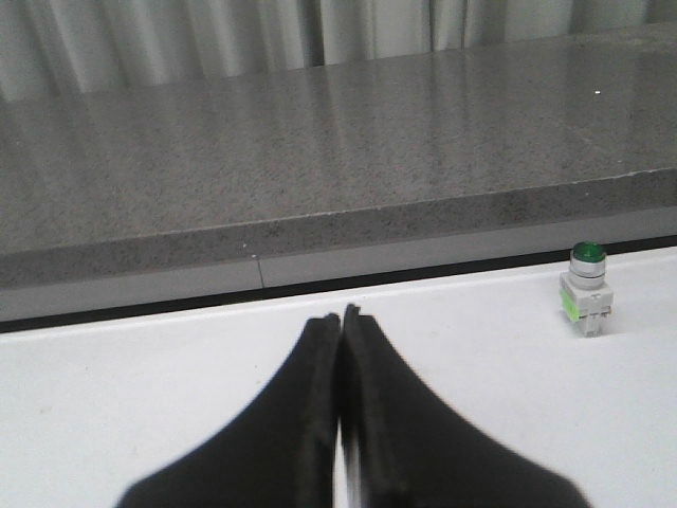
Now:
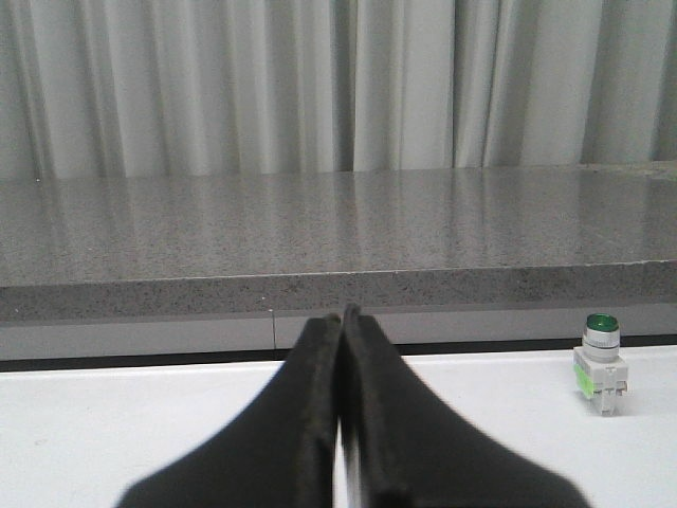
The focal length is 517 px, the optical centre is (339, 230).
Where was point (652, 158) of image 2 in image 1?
[643, 19]
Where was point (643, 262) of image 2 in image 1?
[632, 174]
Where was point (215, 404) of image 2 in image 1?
[210, 356]
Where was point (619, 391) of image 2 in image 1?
[603, 314]
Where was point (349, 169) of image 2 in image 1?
[321, 63]
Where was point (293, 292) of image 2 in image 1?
[274, 237]
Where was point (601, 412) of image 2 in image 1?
[585, 333]
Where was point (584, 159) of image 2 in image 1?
[572, 26]
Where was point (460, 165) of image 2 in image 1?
[440, 47]
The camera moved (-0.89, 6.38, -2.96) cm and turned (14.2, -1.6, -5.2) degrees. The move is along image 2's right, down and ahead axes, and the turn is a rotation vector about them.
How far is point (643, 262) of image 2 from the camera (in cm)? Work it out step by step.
In image 1: (632, 174)
Lens distortion: small
With the camera's turn undone = (632, 174) rotated by (-14.2, 1.6, 5.2) degrees = (653, 331)
Parallax in y = 331 - 262 = 69 px
Pixels from centre = 331 - 230 = 101 px
Depth = (focal length * move down - pixels from centre * move ahead) / parallax = (517 * 6.38 - 101 * (-2.96)) / 69 = (3298.46 - (-298.96)) / 69 = 3597.42 / 69 = 52.1 cm
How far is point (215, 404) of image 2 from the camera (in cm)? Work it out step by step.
In image 1: (210, 356)
Lens distortion: small
With the camera's turn undone = (210, 356) rotated by (-14.2, 1.6, 5.2) degrees = (196, 489)
Parallax in y = 489 - 404 = 85 px
Pixels from centre = 489 - 230 = 259 px
Depth = (focal length * move down - pixels from centre * move ahead) / parallax = (517 * 6.38 - 259 * (-2.96)) / 85 = (3298.46 - (-766.64)) / 85 = 4065.1 / 85 = 47.8 cm
